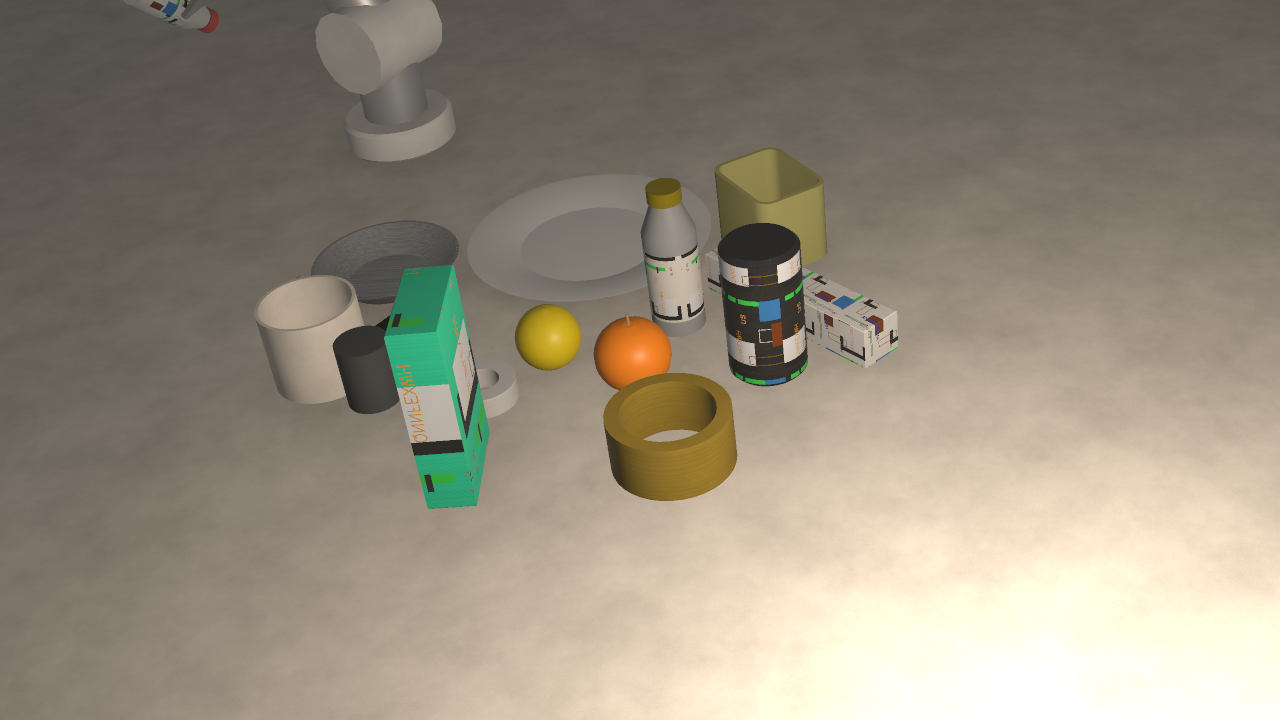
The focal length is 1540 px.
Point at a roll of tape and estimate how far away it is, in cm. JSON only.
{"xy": [677, 459], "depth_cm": 114.6}
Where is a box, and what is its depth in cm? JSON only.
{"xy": [438, 386], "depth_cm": 112.5}
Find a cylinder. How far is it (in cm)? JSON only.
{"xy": [366, 370], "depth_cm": 128.2}
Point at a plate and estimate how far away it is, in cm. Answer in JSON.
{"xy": [572, 239], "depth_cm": 149.9}
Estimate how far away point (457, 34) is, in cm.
196.4
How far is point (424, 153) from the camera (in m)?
1.69
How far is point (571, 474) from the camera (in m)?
1.21
